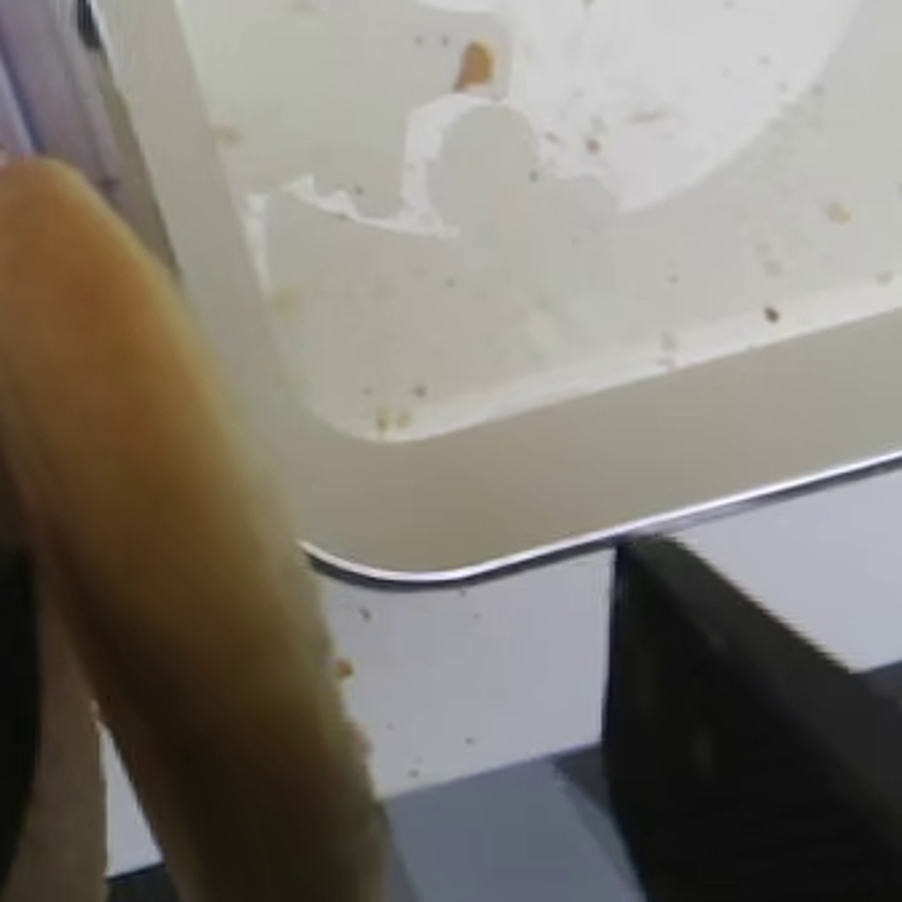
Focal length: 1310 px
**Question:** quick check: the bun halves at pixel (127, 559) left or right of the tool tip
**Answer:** I'd say left.

